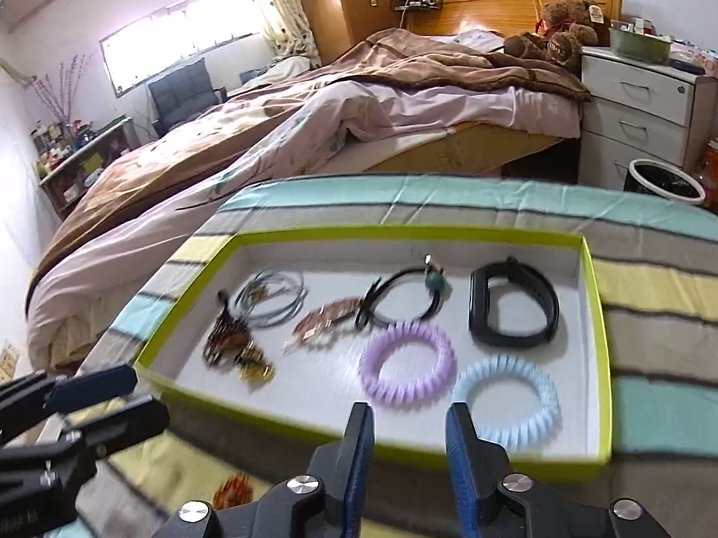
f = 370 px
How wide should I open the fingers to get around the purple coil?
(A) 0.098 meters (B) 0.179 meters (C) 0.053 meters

C

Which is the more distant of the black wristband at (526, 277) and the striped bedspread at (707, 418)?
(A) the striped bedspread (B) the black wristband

B

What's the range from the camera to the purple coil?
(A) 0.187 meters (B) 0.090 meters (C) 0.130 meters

A

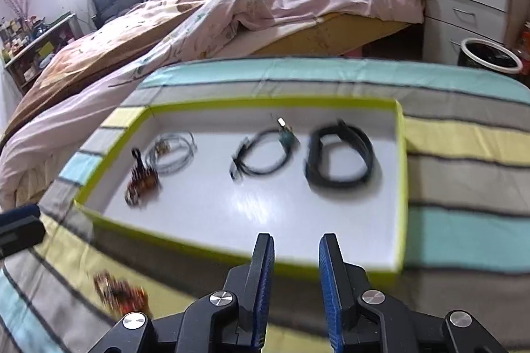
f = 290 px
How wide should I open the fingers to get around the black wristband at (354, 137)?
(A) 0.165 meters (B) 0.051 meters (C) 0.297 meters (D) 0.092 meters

B

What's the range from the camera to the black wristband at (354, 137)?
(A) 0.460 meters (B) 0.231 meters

B

